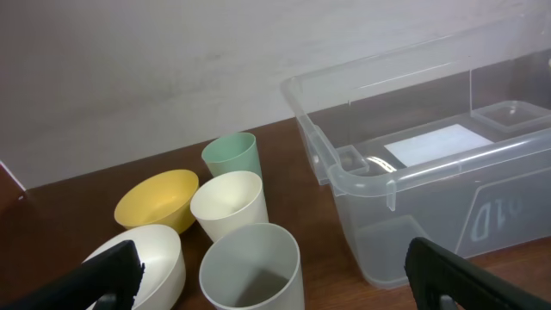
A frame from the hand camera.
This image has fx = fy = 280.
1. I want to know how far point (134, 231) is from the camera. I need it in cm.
32.8 centimeters, roughly.
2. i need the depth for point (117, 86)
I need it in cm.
Roughly 55.6 centimeters.
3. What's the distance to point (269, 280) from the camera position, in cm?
That's 25.6 centimeters.
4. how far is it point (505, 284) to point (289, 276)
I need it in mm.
Around 195 millimeters, point to point.
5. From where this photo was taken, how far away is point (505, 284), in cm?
I'd estimate 6.3 centimeters.
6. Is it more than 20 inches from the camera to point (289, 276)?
No
